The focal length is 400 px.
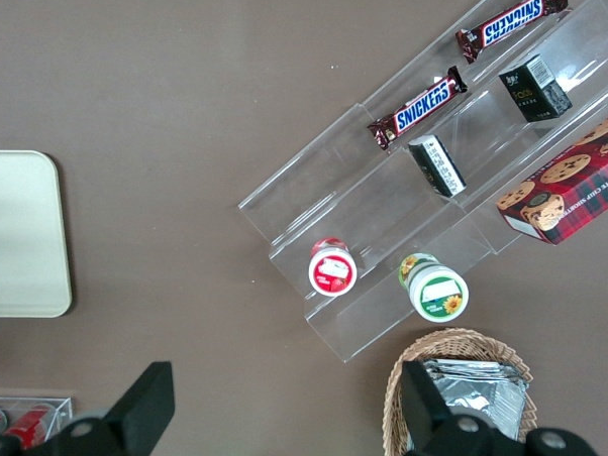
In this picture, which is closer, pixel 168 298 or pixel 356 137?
pixel 356 137

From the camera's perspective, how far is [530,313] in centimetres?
63.4

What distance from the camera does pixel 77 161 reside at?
1.931 feet

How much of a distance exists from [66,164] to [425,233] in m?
0.530

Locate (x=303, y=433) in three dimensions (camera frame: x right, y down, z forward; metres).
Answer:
(-0.001, 0.342, 0.670)

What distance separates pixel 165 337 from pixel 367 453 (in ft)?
1.267

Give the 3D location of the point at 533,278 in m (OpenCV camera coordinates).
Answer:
(0.361, 0.080, 0.623)

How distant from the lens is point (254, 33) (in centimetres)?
55.2

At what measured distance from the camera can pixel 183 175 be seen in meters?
0.592

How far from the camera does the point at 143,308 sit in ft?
2.083

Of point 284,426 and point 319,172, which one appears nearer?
point 319,172

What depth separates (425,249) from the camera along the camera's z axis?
0.554 metres

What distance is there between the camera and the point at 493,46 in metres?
0.528

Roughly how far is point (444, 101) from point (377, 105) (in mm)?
102

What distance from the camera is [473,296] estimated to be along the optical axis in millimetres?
626

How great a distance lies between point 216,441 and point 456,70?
2.188 feet

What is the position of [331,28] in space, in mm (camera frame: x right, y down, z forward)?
(38, -273, 549)

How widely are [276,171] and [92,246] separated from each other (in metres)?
0.300

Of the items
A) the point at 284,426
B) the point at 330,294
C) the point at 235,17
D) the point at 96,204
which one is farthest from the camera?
the point at 284,426

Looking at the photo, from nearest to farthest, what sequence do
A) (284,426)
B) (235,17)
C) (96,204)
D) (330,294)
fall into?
(330,294)
(235,17)
(96,204)
(284,426)

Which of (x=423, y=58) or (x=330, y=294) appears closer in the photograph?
(x=330, y=294)

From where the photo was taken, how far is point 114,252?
0.617m

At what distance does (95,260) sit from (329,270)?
40.7 centimetres
